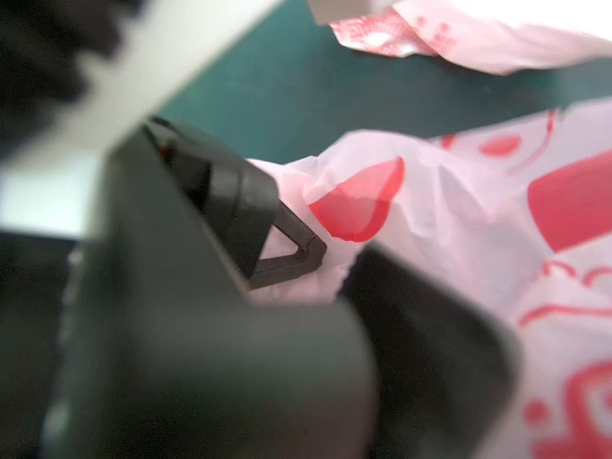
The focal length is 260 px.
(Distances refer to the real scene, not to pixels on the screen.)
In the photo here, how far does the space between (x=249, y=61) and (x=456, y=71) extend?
151mm

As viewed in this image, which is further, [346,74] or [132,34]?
[346,74]

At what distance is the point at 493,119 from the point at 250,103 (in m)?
0.160

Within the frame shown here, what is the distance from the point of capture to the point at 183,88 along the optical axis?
0.206 m

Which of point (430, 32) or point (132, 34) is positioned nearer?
point (132, 34)

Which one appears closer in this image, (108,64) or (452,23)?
(108,64)

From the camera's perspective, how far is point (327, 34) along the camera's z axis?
0.202m

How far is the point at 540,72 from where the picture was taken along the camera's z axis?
16.3cm

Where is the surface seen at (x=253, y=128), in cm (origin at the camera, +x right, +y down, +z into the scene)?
(-3.9, -6.8, 18.3)

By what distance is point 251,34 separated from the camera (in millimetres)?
214

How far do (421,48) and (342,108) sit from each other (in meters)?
0.065

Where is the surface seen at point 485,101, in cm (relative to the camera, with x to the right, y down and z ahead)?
(11.0, -7.3, 16.4)

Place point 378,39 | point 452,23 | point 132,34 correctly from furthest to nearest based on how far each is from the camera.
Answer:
point 378,39
point 452,23
point 132,34

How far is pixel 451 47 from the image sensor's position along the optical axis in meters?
0.160

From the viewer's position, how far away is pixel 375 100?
0.581 feet

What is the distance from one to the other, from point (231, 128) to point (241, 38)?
8.7 centimetres

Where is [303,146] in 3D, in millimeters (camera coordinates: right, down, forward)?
(-2, -52, 173)

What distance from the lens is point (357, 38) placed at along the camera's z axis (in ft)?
0.607

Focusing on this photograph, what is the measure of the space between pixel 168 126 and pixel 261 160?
0.117 m

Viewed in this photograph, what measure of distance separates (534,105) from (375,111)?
0.088 metres

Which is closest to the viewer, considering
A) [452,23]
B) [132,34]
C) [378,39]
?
[132,34]

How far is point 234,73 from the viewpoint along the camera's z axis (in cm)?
20.3

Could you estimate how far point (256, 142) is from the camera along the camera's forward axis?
0.588 ft
